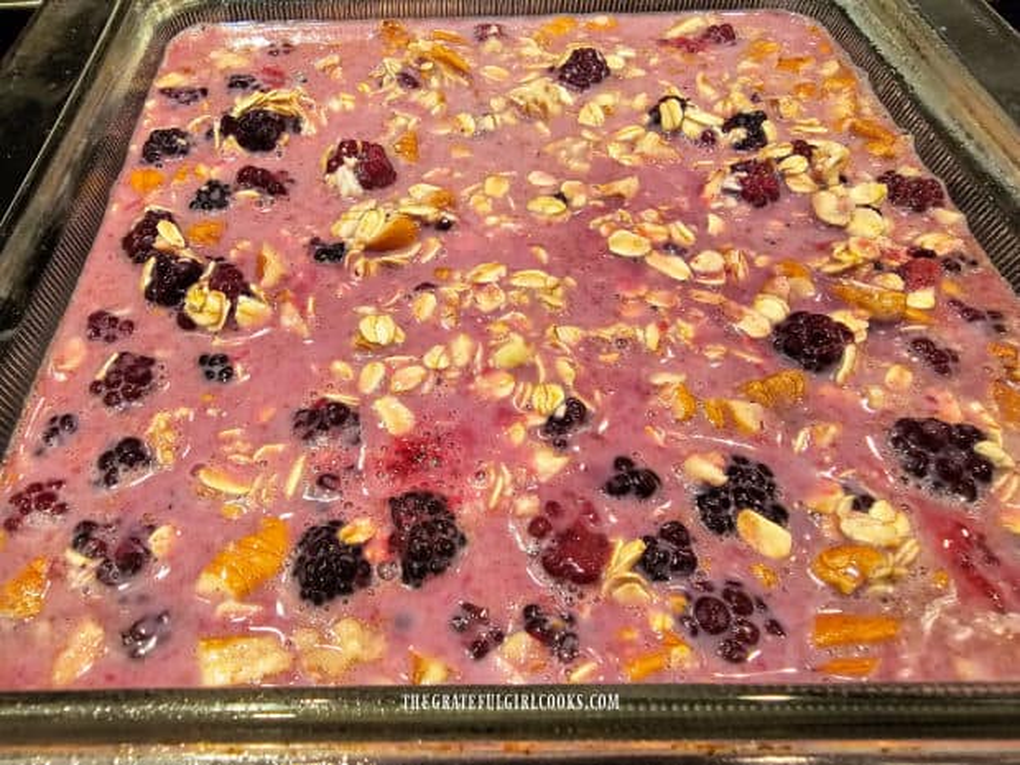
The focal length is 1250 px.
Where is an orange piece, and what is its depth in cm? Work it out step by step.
Pixel: (245, 561)
Edge pixels: (199, 594), (287, 532)
Apparent size = sqrt((287 - 199)^2 + (594 - 532)^2) = 108 px
Physical size: about 2.3 cm
Distance = focal length * physical size / apparent size = 1250 * 2.3 / 108 = 26.6 cm
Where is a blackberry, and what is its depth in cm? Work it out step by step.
Pixel: (941, 456)
Edge pixels: (892, 428), (989, 482)
Apparent size = sqrt((989 - 892)^2 + (482 - 428)^2) = 111 px
Physical size: about 2.5 cm
Distance = focal length * physical size / apparent size = 1250 * 2.5 / 111 = 28.2 cm
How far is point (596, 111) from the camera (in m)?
0.365
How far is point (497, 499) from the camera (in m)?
0.274
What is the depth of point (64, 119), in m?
0.334
